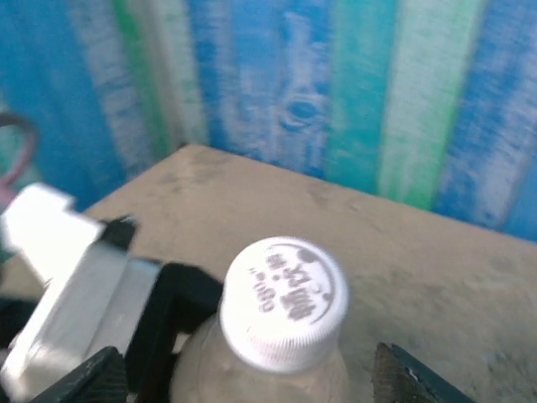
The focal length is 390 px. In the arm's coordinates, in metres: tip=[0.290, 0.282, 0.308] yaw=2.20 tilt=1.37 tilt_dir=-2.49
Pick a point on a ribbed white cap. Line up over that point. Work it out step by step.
Ribbed white cap: at (285, 300)
Where the gripper would land: (249, 365)
Offset right in the image ~ 0.010 m
Offset up in the image ~ 0.005 m
Image right, in the arm's axes = (cos(yaw), sin(yaw)) = (cos(2.20), sin(2.20)) = (-0.589, 0.808)
Image up, in the arm's axes = (-sin(yaw), cos(yaw)) = (-0.808, -0.589)
Move = offset right * image right + offset up * image up = 0.010 * (-0.589, 0.808) + 0.005 * (-0.808, -0.589) = (-0.010, 0.005) m
Goal = tip + move = (0.290, 0.282) + (-0.010, 0.005) = (0.280, 0.287) m
Length of the move = sqrt((-0.010)**2 + 0.005**2) = 0.011 m
Lined up before moving (within 0.02 m)? 0.011 < 0.02, so yes
